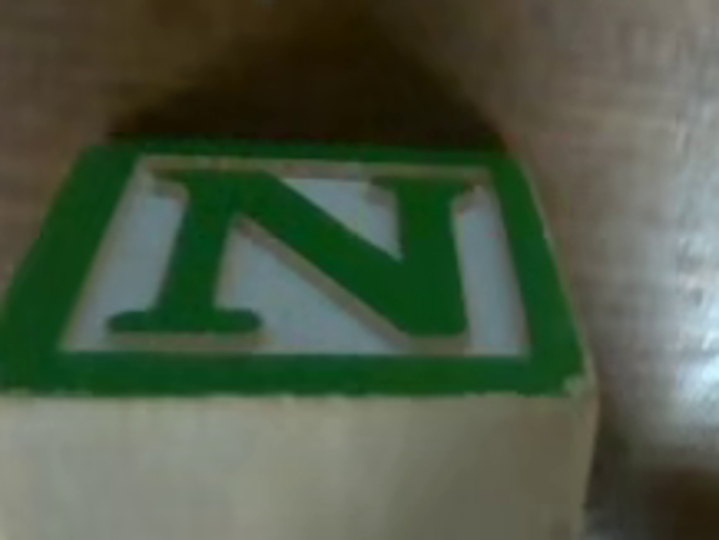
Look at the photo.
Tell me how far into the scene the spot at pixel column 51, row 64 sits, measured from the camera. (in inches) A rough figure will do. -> 3
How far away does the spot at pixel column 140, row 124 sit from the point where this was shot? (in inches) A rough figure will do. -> 3
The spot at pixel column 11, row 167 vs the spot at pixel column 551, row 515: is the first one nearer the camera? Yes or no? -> No
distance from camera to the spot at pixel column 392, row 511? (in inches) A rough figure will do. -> 2
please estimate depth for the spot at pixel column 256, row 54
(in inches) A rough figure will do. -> 3
